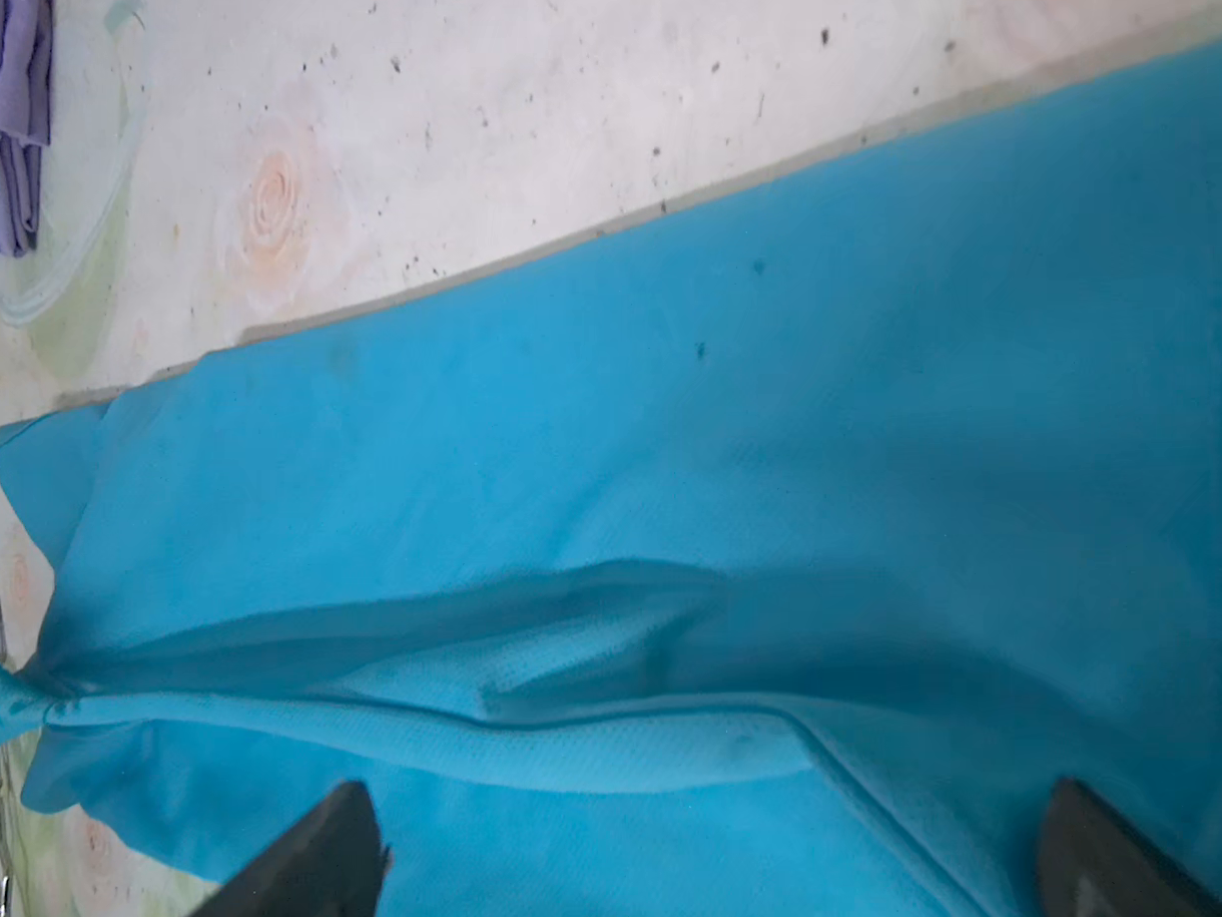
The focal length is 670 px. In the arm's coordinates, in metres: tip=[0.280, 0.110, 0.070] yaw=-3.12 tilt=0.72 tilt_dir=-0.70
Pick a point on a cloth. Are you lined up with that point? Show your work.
Cloth: at (856, 504)
Where the gripper would land, going straight down: (810, 718)
Gap right in the picture ≈ 0.004 m
Gap up in the picture ≈ 0.036 m
Picture right, in the arm's axes = (cos(yaw), sin(yaw)) = (cos(-3.12), sin(-3.12)) = (-1.000, -0.022)
Picture up, in the arm's axes = (-sin(yaw), cos(yaw)) = (0.022, -1.000)
Move = gap right × picture right + gap up × picture up = 0.004 × (-1.000, -0.022) + 0.036 × (0.022, -1.000) = (-0.003, -0.036) m
Goal = tip + move = (0.280, 0.110) + (-0.003, -0.036) = (0.277, 0.074) m
Distance to move = √((-0.003)² + (-0.036)²) = 0.036 m
Lined up (within 0.02 m)? 0.036 ≥ 0.02, so no
